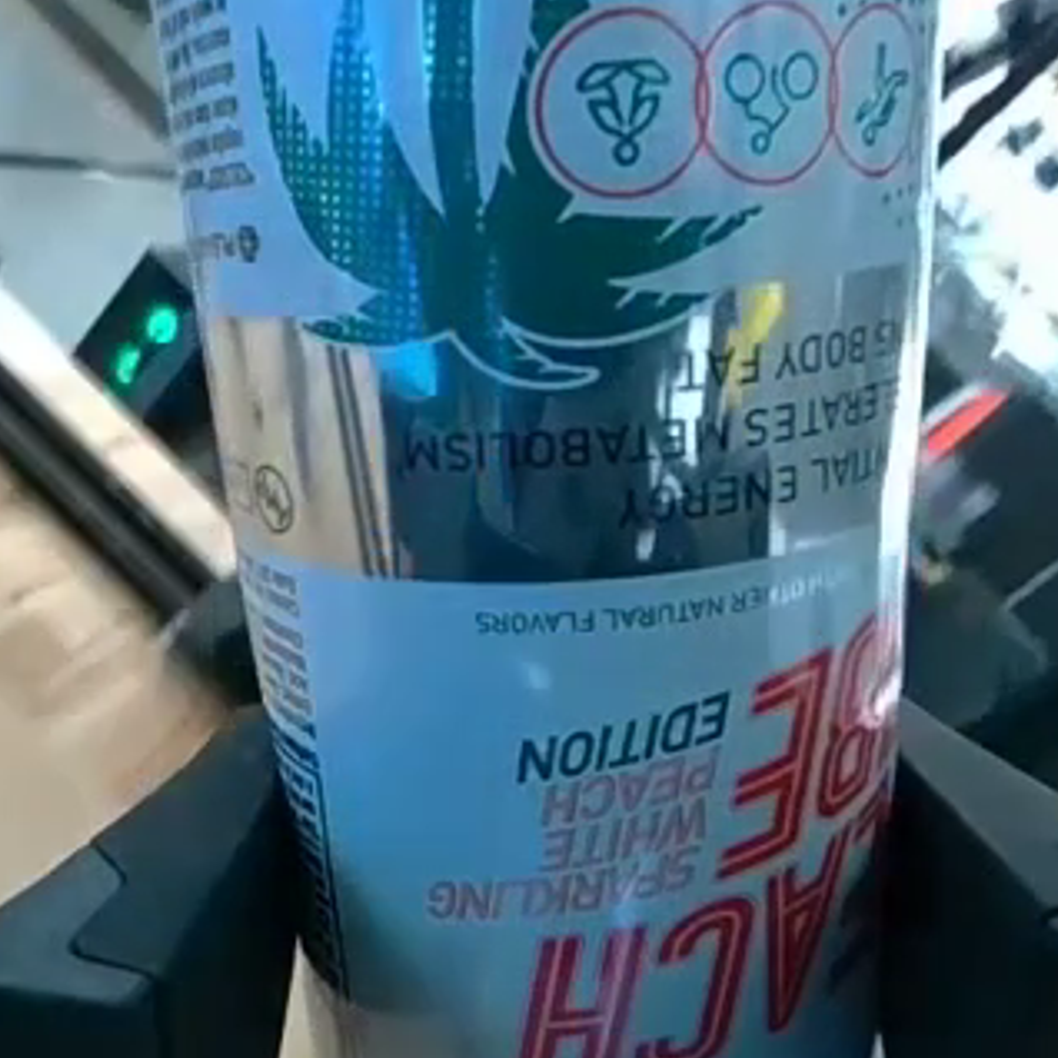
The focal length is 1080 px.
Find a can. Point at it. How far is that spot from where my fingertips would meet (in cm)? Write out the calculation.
Where the fingertips would meet: at (529, 766), depth ~ 11.0 cm
Can: at (573, 504), depth ~ 6.5 cm
Ahead = object depth - fingertip depth = 6.5 - 11.0 = -4.5 cm
Right of the fingertips ~ -0.1 cm
Down from the fingertips ~ -2.4 cm
Total distance = sqrt(ahead**2 + right**2 + down**2) = sqrt((-4.5)**2 + (-0.1)**2 + (-2.4)**2) = 5.1 cm
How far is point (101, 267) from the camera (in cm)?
330.0
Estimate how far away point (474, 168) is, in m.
0.061
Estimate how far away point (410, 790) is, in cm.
7.2
